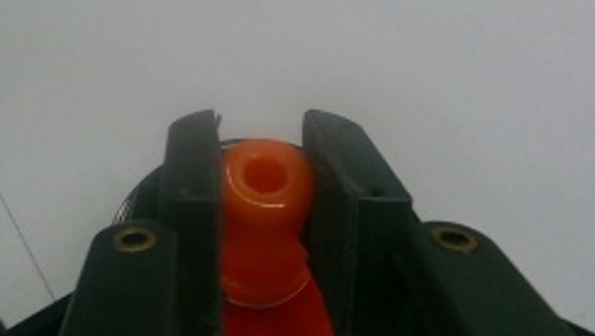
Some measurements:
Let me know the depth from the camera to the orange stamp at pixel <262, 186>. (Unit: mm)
98 mm or so.

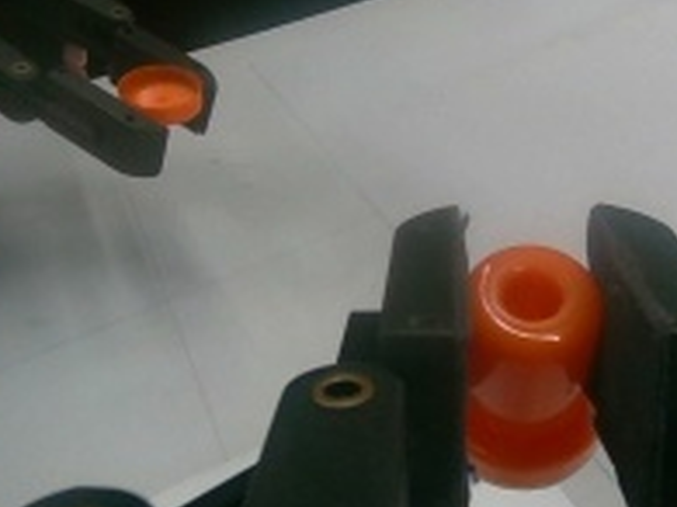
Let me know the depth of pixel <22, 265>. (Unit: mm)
352 mm or so.

